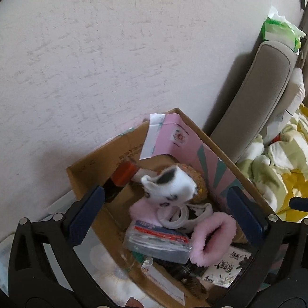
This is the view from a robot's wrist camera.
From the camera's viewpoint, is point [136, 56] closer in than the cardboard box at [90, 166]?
Yes
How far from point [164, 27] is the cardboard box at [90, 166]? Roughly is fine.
It's about 0.19 m.
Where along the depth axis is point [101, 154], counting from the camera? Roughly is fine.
The depth is 0.18 m.
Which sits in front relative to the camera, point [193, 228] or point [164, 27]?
I'd say point [164, 27].
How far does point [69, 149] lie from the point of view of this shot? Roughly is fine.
That's 0.16 m.
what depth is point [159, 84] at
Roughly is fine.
Looks like 0.18 m.
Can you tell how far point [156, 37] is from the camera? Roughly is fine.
It's about 0.12 m away.
